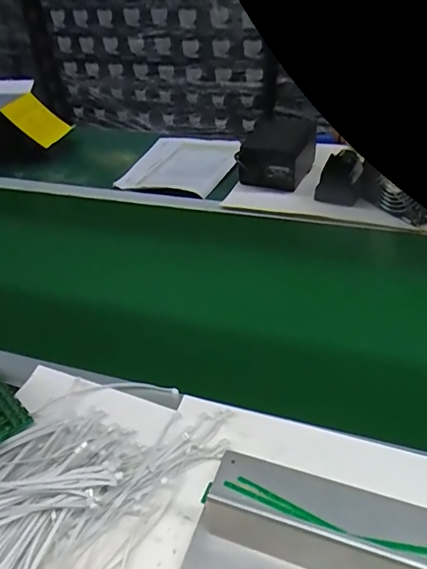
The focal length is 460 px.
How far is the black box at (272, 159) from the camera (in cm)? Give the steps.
Opposite edges: (237, 154), (315, 154)
True size: about 15.5 cm
Size in the image = 315 - 237 = 78 px
Depth = focal length * true size / size in the image = 460 * 15.5 / 78 = 91.4 cm
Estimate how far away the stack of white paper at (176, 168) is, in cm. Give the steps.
Opposite edges: (113, 185), (239, 143)
True size: about 28.9 cm
Size in the image = sqrt((239 - 113)^2 + (185 - 143)^2) = 133 px
Depth = focal length * true size / size in the image = 460 * 28.9 / 133 = 100.0 cm
